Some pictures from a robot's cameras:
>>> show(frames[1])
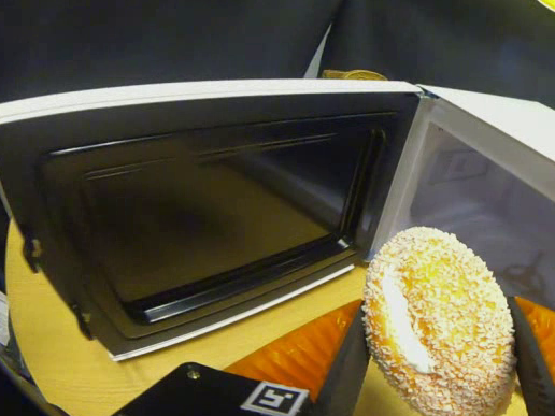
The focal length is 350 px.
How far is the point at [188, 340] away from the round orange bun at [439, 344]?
Close to 25.8 cm.
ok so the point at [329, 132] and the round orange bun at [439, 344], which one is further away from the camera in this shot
The point at [329, 132] sits farther back.
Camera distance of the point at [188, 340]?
Depth: 30.0 cm.
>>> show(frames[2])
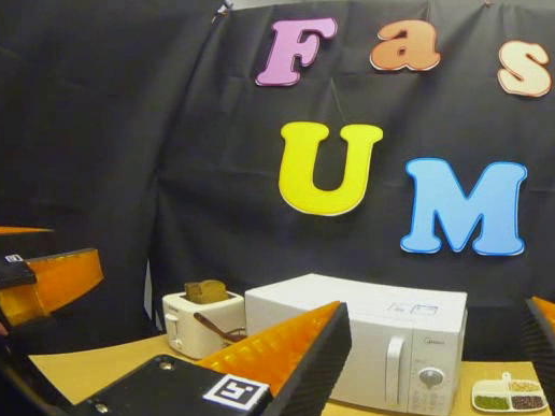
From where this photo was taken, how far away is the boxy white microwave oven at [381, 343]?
About 52.6 cm from the camera.
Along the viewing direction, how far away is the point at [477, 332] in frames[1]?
The camera is 10.0 cm from the point at [477, 332] in frames[1].
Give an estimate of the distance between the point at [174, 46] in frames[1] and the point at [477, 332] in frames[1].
Around 112.9 cm.
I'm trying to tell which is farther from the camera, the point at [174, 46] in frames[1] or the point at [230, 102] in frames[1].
The point at [174, 46] in frames[1], it's more distant.
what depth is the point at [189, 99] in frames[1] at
The point at [189, 99] in frames[1] sits about 17.0 cm away.
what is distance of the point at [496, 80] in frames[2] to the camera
Roughly 84.2 cm from the viewpoint.
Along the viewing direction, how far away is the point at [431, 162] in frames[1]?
Around 32.6 cm.
